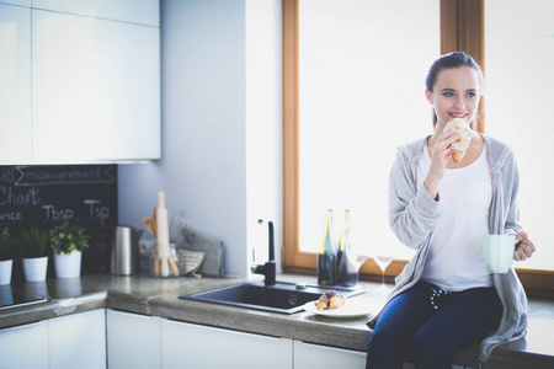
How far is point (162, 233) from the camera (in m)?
2.860
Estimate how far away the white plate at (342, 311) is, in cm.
207.6
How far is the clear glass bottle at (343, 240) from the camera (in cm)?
260.2
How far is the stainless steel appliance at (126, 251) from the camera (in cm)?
296.3
